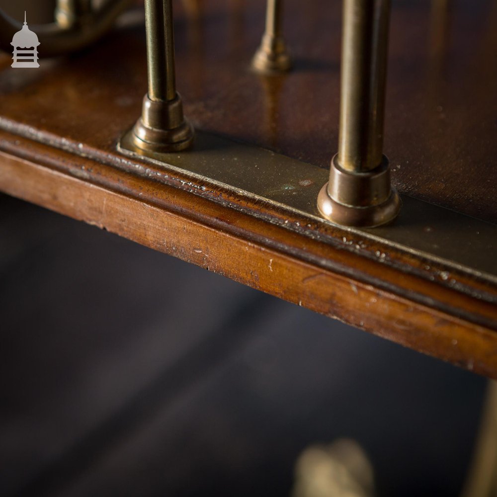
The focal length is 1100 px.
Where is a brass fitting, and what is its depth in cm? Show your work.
Location: (359, 197)
Edge pixels: (317, 196), (398, 197)
Size in pixels = sqrt((398 - 317)^2 + (197 - 196)^2) = 81 px
True size ≈ 2.5 cm
Depth = focal length * true size / size in pixels = 1100 * 2.5 / 81 = 34.0 cm
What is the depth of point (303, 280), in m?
0.345
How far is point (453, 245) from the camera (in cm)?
34.0
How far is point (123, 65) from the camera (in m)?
0.465
